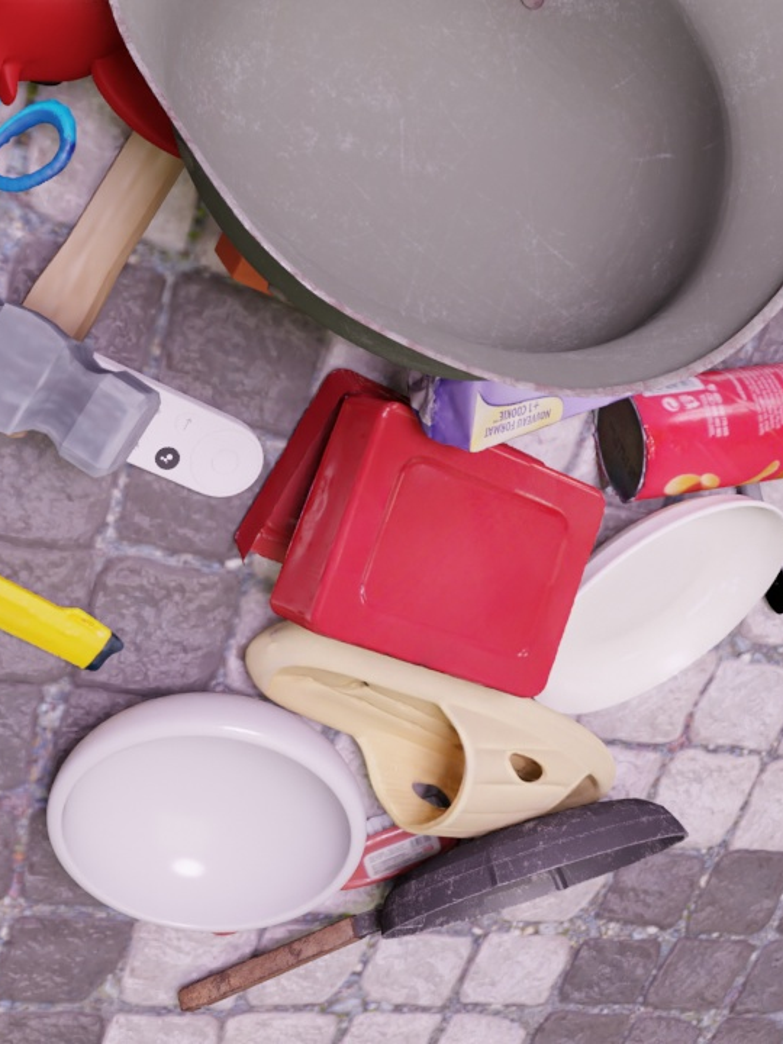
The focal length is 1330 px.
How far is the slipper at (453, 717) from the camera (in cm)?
78.0
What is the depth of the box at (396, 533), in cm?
70.6
